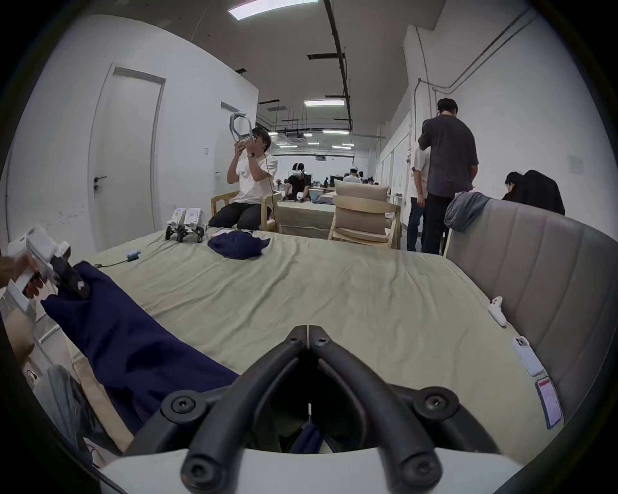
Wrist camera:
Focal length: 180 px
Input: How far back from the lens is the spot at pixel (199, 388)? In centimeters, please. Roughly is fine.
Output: ~20 cm
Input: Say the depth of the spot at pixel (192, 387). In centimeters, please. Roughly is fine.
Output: ~19 cm
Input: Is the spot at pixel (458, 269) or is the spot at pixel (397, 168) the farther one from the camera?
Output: the spot at pixel (397, 168)
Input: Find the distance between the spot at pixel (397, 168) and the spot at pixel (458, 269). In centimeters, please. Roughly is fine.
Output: ~511 cm
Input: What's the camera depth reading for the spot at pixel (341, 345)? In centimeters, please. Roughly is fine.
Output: ~34 cm
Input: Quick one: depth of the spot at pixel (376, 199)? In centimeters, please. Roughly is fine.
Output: ~119 cm
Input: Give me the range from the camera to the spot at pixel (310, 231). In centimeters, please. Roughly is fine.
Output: ~215 cm
